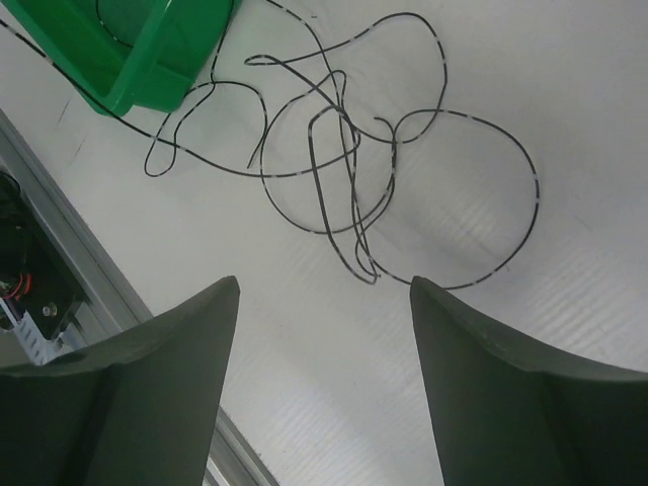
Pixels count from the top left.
Pixel column 44, row 100 — depth? Tell me briefly.

0.390 m from the camera.

Pixel column 540, row 83 — depth? Tell me briefly.

0.211 m from the camera.

Pixel column 443, row 67 — depth? Tell me briefly.

0.231 m from the camera.

Pixel column 48, row 260 — depth? Tell me briefly.

0.376 m from the camera.

Pixel column 595, row 204 — depth? Tell me briefly.

0.202 m from the camera.

Pixel column 149, row 388 — depth? Tell me briefly.

0.081 m from the camera.

Judge whether pixel column 374, row 410 lies more than 0.4 m away from the camera. (yes/no)

no

What is the direct line distance between pixel column 374, row 410 and pixel column 540, row 83? Tell me briefly.

They're about 0.216 m apart.

